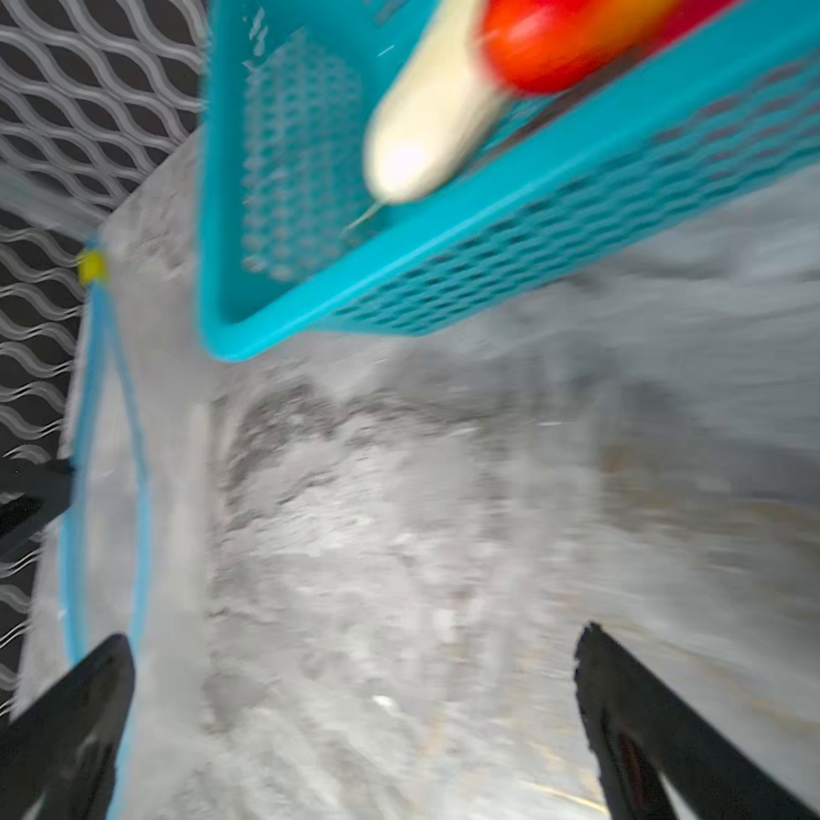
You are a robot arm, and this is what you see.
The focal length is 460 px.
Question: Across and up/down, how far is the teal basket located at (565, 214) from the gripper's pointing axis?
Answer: 65 millimeters to the right, 71 millimeters up.

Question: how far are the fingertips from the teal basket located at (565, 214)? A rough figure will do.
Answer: 129 millimeters.

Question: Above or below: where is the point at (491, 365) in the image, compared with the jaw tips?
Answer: Above.

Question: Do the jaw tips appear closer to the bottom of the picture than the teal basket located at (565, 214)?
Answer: Yes.

